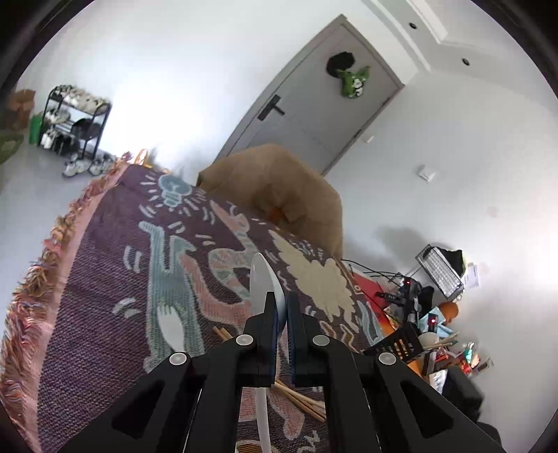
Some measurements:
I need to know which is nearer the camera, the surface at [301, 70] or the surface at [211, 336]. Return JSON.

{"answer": "surface at [211, 336]"}

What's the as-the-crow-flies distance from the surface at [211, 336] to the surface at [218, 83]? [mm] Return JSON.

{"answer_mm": 1518}

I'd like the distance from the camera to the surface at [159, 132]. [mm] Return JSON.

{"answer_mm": 1225}

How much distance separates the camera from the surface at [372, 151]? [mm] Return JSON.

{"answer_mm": 1401}

